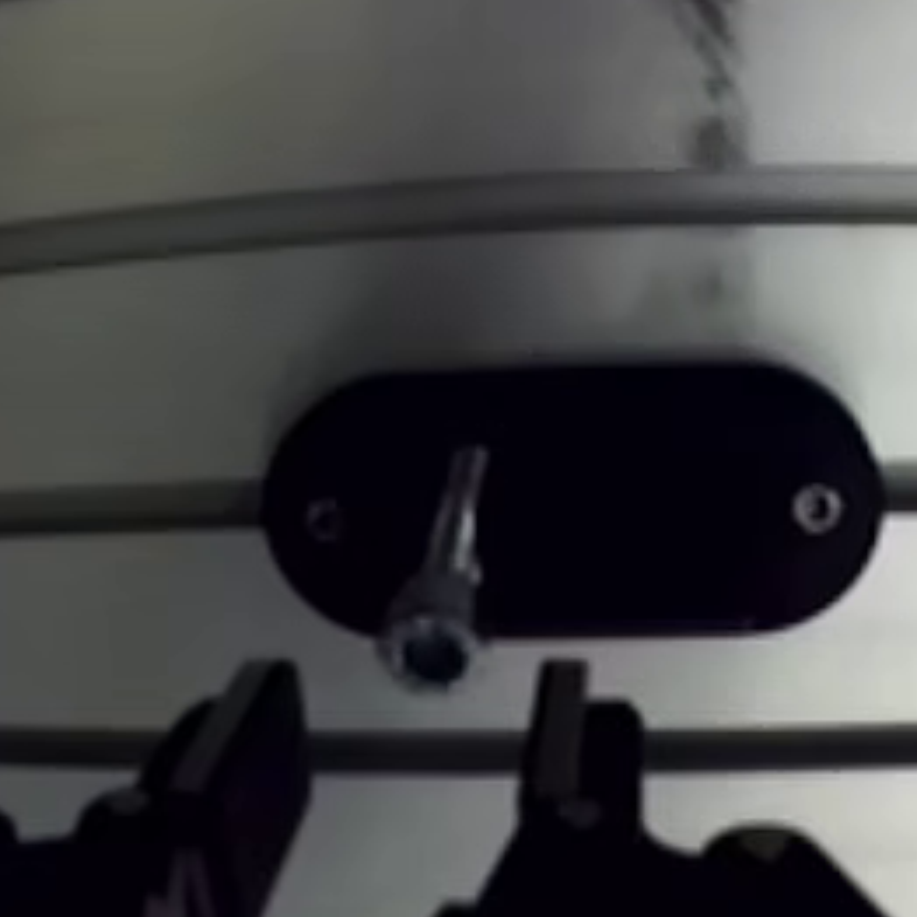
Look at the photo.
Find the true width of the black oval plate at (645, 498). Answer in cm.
4.4 cm.
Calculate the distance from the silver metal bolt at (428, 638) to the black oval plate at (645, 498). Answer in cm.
4.8 cm.
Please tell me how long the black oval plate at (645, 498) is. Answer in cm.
10.4 cm.
